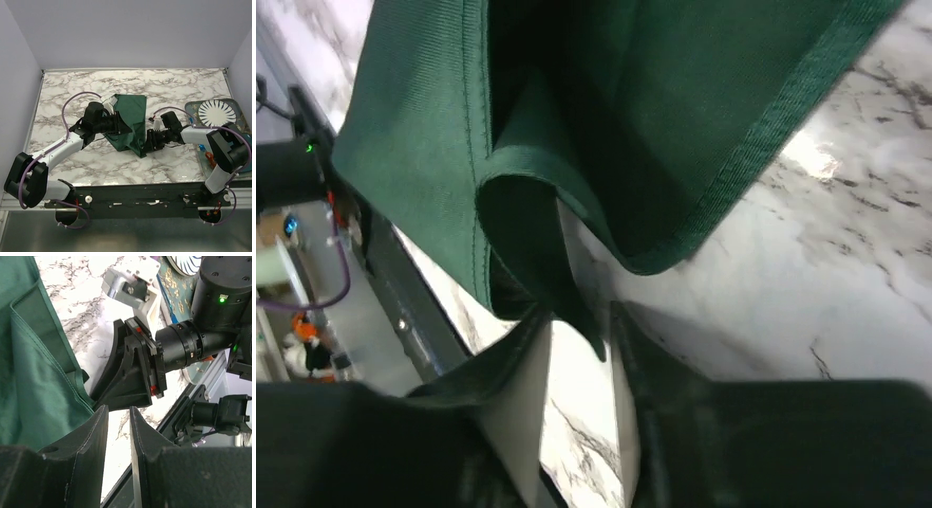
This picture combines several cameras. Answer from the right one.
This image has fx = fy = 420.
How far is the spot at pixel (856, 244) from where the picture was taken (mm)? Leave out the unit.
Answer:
88
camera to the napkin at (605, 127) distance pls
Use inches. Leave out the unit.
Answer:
5.0
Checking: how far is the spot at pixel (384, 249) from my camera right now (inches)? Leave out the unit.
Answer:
14.3
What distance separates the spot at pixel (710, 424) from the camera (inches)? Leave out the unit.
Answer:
1.2
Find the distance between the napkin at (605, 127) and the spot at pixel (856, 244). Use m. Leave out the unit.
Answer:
0.076
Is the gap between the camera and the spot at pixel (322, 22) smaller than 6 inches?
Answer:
nope
